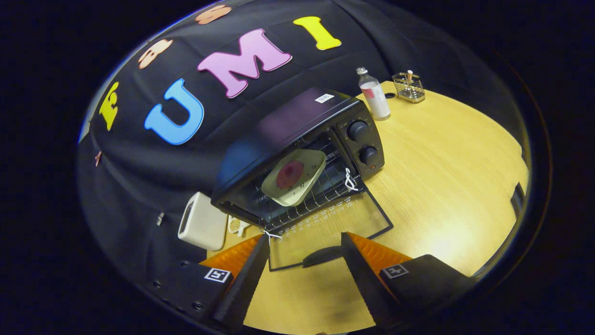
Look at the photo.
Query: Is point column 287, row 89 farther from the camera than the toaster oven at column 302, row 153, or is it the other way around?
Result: point column 287, row 89
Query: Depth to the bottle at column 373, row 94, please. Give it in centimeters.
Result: 35.1
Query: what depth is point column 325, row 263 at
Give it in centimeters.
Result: 25.1
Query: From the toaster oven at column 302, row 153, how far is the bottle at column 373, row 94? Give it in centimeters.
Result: 28.0
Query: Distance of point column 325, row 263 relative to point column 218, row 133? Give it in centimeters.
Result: 69.7
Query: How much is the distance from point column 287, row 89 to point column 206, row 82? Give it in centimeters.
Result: 37.6
